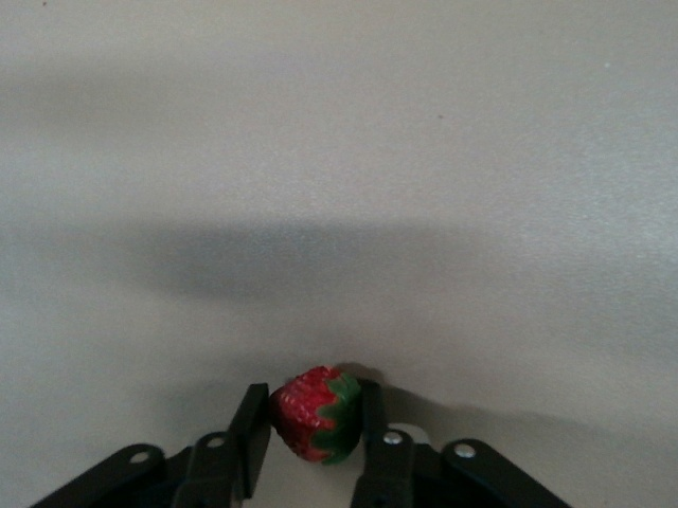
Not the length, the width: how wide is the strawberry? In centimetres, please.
3.1
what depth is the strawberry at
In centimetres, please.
13.4
